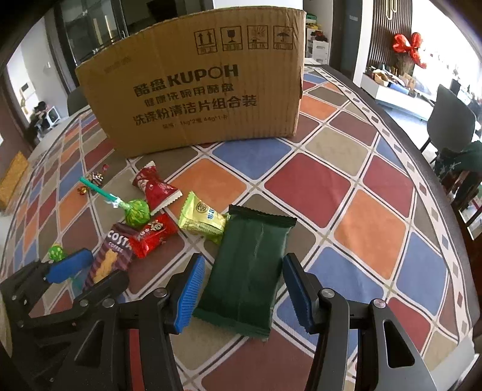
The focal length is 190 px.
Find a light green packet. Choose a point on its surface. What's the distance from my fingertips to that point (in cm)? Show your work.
Where the fingertips would meet: at (245, 258), depth ≈ 12.9 cm
Light green packet: at (201, 220), depth ≈ 13.6 cm
Ahead = object depth - fingertip depth = 13.6 - 12.9 = 0.7 cm
Right of the fingertips ≈ -3.2 cm
Down from the fingertips ≈ -2.7 cm
Straight-line distance = √(ahead² + right² + down²) = √(0.7² + (-3.2)² + (-2.7)²) = 4.2 cm
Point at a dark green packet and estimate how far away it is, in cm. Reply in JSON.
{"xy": [250, 265], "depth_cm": 11.9}
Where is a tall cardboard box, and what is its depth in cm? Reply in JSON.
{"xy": [195, 99], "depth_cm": 15.6}
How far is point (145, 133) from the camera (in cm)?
18.2
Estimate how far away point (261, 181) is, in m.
0.17
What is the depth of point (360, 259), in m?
0.12
